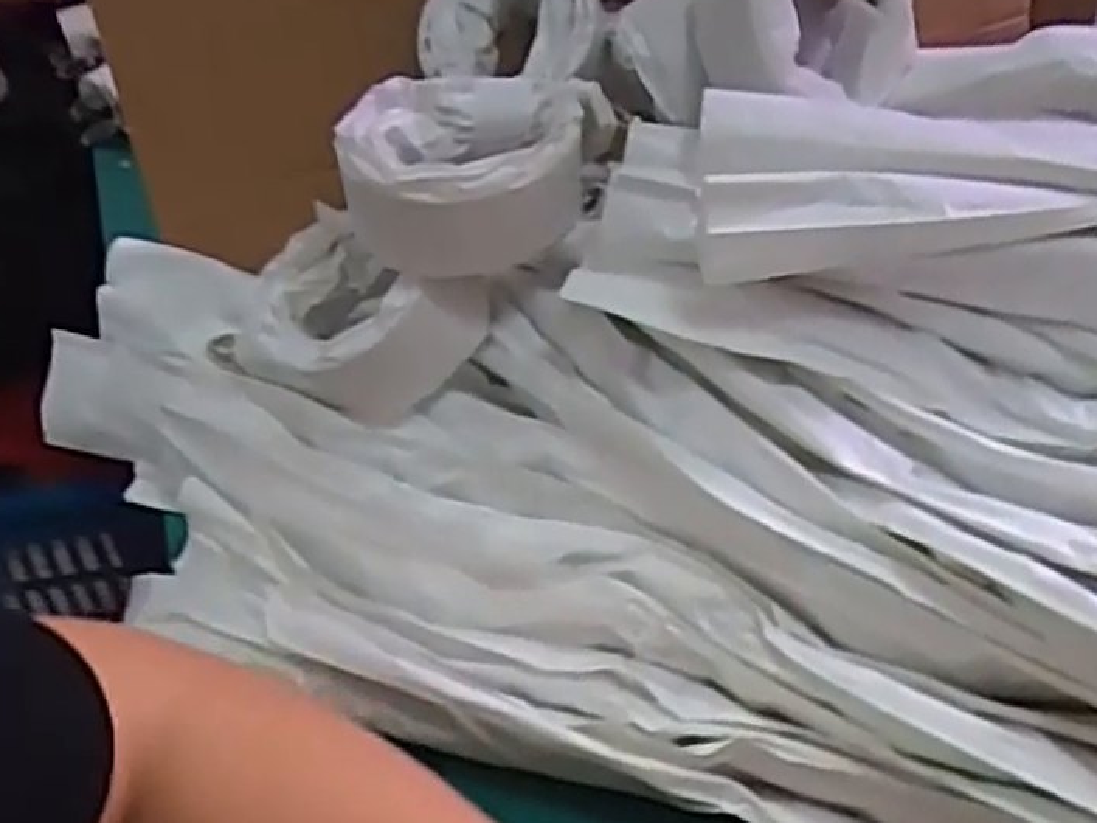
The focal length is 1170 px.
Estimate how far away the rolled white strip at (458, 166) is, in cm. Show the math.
Endpoints: (333, 133), (614, 133)
Actual span ≈ 12.2 cm
Span in the image = 614 - 333 = 281 px
Depth = focal length * actual span / span in the image = 1170 * 12.2 / 281 = 50.8 cm
